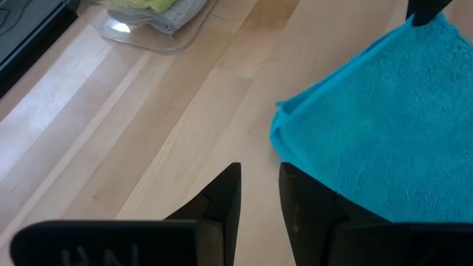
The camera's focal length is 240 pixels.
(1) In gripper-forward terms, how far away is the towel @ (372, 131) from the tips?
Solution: 0.072 metres or so.
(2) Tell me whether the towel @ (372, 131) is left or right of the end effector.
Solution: Right.
